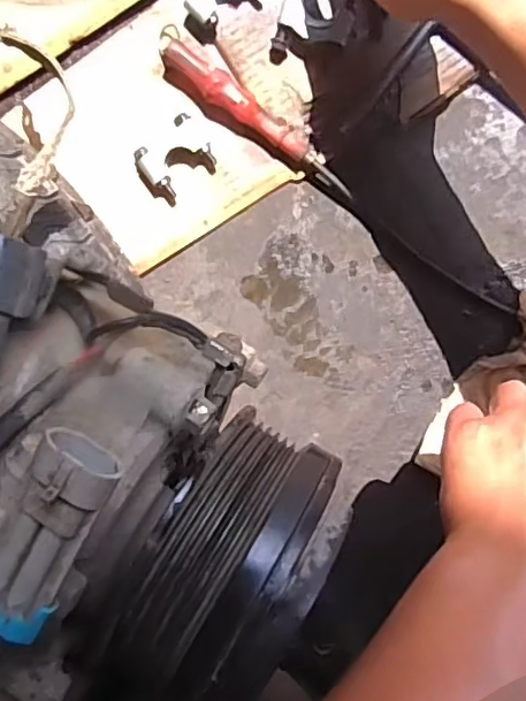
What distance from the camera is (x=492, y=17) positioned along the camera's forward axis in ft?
0.94

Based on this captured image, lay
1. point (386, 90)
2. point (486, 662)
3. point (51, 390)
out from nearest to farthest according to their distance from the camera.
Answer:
point (51, 390) < point (486, 662) < point (386, 90)

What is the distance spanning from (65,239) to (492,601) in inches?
10.22

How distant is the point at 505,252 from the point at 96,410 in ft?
1.15

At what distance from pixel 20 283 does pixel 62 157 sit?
0.953ft

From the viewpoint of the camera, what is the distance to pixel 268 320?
1.519 feet

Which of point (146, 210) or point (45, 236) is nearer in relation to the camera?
point (45, 236)

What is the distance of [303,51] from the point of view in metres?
0.44

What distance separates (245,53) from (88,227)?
17.6 centimetres

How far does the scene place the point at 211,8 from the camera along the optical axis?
1.394 feet

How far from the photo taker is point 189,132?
44.1cm

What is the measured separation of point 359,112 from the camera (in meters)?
0.43

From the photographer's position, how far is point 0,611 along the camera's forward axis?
155mm

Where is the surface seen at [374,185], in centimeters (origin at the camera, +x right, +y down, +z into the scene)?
(7.7, -11.4, 44.5)

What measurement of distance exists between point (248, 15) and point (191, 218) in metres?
0.14

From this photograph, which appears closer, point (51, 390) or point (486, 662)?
point (51, 390)

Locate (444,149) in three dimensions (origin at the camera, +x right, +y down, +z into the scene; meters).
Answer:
(0.126, -0.140, 0.446)

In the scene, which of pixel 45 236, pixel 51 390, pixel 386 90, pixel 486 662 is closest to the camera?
pixel 51 390

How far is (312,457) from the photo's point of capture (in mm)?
222

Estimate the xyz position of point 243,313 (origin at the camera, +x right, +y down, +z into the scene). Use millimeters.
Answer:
(-14, -27, 463)

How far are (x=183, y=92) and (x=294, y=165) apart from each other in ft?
0.30

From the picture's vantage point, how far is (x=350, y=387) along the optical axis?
467mm

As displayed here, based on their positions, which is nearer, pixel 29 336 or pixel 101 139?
pixel 29 336
